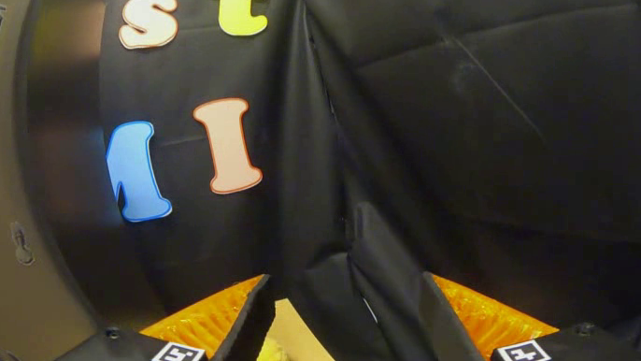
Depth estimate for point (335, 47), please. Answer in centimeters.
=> Roughly 75.8 centimeters from the viewpoint.
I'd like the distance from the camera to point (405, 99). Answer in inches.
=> Somewhere near 22.5 inches.
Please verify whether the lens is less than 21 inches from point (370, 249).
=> No.
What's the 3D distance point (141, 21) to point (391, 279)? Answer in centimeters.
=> My estimate is 109.4 centimeters.
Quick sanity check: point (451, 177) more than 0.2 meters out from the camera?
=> Yes.
